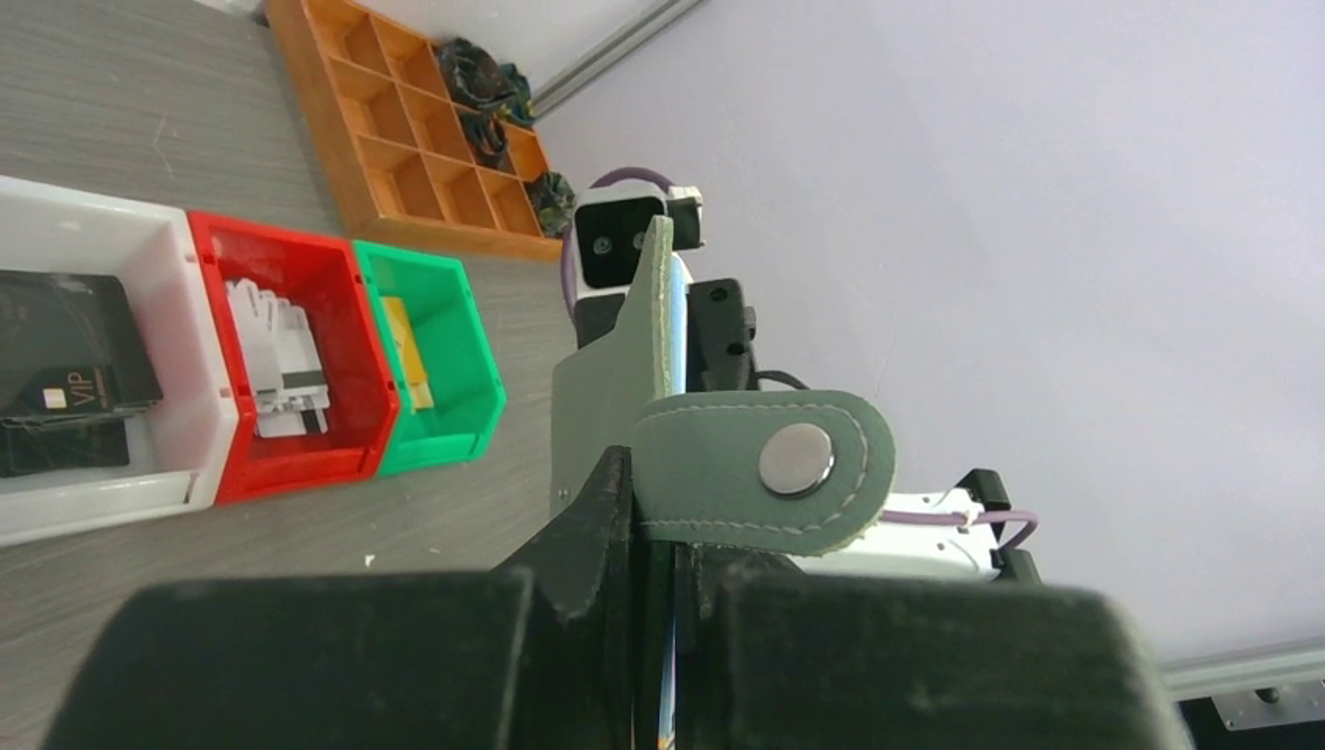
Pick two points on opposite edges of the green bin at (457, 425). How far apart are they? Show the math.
Real span: about 18.2 cm
Opposite edges: (422, 254), (445, 462)
Apparent span = sqrt((445 - 422)^2 + (462 - 254)^2) = 209 px
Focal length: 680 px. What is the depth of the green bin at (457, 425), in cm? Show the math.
Depth = focal length * real span / apparent span = 680 * 18.2 / 209 = 59.2 cm
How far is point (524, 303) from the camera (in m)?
0.835
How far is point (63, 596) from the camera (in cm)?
35.7
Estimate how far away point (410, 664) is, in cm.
3.1
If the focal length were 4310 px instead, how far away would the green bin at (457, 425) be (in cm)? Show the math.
Depth = focal length * real span / apparent span = 4310 * 18.2 / 209 = 375.3 cm
